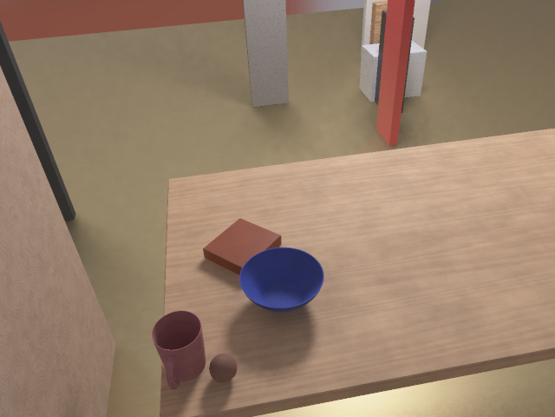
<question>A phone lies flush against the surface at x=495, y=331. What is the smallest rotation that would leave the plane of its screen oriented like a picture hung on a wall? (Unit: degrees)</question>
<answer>90°</answer>
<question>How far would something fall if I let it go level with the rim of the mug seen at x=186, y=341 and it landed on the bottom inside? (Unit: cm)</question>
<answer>8.3 cm</answer>
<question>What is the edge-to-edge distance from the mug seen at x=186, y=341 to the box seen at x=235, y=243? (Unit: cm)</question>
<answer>17.1 cm</answer>
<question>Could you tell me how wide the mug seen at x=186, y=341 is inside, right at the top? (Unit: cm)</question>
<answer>7.2 cm</answer>
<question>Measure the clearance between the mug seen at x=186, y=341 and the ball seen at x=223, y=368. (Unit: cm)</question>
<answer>1.4 cm</answer>
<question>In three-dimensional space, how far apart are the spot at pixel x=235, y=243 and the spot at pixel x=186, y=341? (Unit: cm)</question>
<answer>23.9 cm</answer>
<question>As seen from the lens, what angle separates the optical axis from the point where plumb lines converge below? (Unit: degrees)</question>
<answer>53°</answer>
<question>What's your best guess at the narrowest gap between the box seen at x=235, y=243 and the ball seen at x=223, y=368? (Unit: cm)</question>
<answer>18.9 cm</answer>
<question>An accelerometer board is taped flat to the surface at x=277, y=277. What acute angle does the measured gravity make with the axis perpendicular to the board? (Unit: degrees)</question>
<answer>46°</answer>
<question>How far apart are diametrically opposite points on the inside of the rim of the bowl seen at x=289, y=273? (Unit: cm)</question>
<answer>14.5 cm</answer>
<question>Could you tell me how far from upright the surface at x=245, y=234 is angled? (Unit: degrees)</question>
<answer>90°</answer>
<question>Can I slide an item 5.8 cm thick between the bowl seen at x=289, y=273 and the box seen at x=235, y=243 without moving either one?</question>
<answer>No</answer>
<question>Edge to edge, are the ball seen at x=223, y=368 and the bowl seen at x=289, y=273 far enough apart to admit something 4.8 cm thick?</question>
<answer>Yes</answer>
